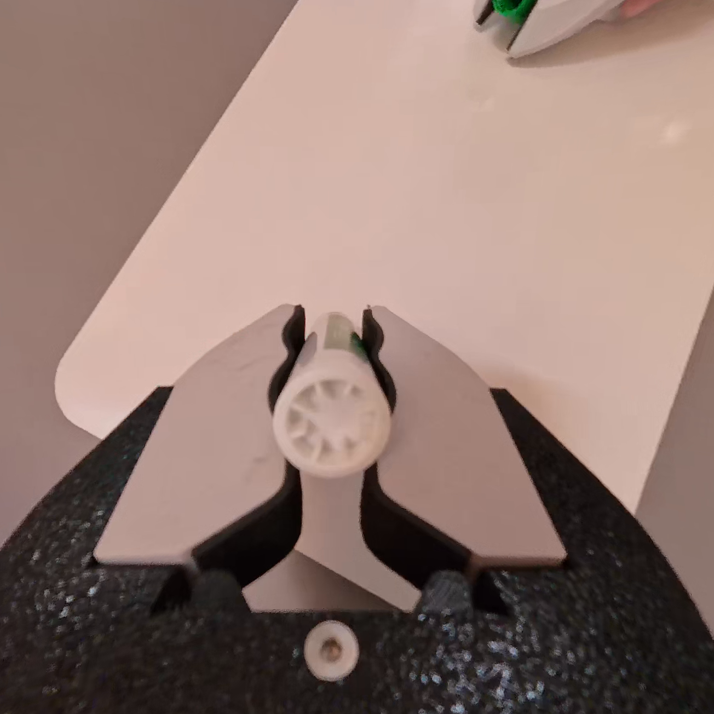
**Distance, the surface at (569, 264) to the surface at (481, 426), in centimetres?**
About 14.1 cm apart.

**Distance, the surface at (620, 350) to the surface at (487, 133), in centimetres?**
About 11.5 cm apart.

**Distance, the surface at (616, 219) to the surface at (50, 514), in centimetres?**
About 22.8 cm apart.

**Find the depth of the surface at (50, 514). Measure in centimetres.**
Its depth is about 6.6 cm.

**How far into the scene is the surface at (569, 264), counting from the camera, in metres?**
The depth is 0.197 m.

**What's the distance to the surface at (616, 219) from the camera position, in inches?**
I'd estimate 7.9 in.

